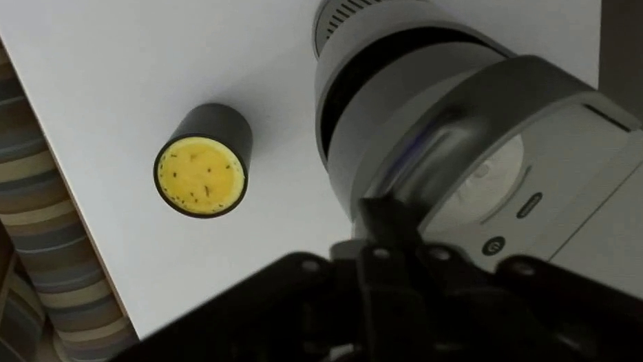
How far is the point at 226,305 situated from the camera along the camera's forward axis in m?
0.10

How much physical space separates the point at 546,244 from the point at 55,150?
1.720 feet

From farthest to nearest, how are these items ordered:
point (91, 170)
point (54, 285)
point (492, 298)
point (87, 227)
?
point (54, 285)
point (87, 227)
point (91, 170)
point (492, 298)

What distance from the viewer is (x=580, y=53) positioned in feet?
1.76

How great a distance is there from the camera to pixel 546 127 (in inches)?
8.94

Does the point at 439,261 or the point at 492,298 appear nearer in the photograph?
the point at 492,298

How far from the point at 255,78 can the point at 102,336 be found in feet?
1.59

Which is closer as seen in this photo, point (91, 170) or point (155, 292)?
point (91, 170)

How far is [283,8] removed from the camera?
50.6 cm

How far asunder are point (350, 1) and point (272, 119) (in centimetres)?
15.7

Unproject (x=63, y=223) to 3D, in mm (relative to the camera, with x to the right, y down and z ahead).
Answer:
(-352, 58, 671)

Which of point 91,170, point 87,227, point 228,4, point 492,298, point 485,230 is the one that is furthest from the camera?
point 87,227

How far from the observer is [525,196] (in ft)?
0.81

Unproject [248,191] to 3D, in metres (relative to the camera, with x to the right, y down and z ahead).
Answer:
(-0.087, 0.012, 0.598)

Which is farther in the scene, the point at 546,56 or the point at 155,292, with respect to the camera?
the point at 155,292

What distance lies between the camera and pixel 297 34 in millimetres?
518

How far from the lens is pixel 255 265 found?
64.7cm

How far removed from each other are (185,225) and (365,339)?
55.5cm

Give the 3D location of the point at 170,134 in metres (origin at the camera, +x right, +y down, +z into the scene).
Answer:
(-0.171, -0.053, 0.563)

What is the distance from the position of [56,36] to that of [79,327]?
1.464ft

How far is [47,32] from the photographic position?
0.51 m

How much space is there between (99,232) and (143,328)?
160mm

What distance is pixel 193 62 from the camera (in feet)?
1.73
